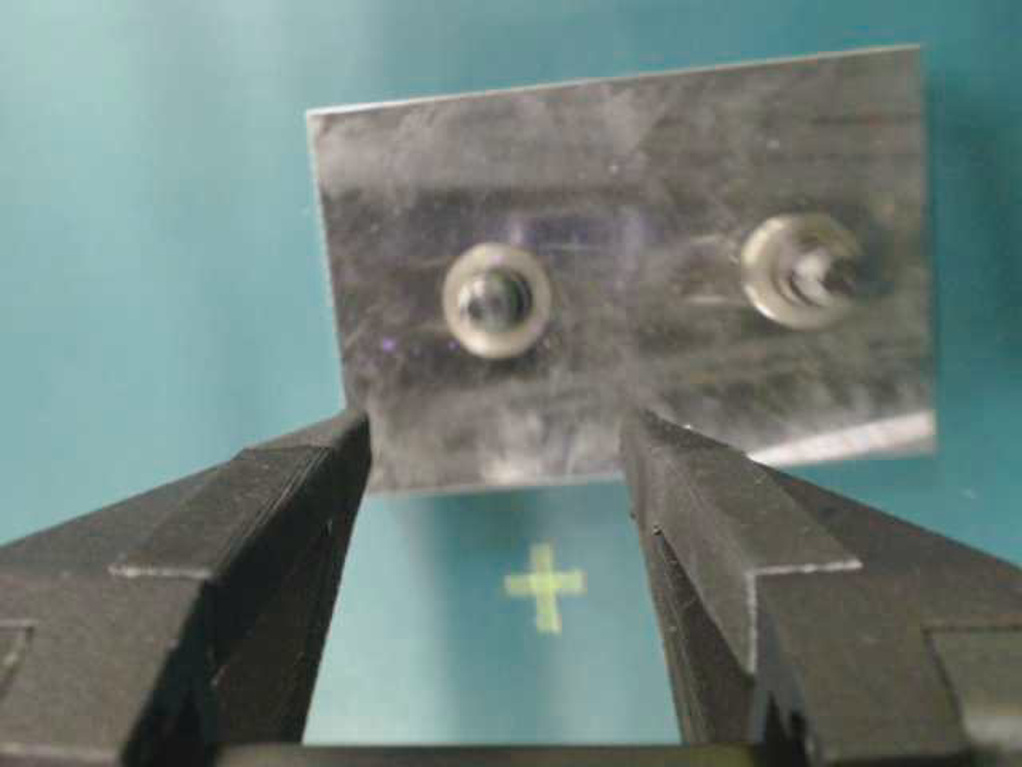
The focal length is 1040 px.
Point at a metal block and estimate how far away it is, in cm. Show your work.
Location: (639, 240)
Edges: (334, 307), (932, 247)
Apparent size = sqrt((932 - 334)^2 + (307 - 247)^2) = 601 px
True size ≈ 14.9 cm
Depth = focal length * true size / apparent size = 1040 * 14.9 / 601 = 25.8 cm
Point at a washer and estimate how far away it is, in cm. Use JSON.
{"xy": [465, 312], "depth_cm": 21.0}
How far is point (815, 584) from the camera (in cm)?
8.7
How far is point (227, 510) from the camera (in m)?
0.107
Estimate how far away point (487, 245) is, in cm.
26.1
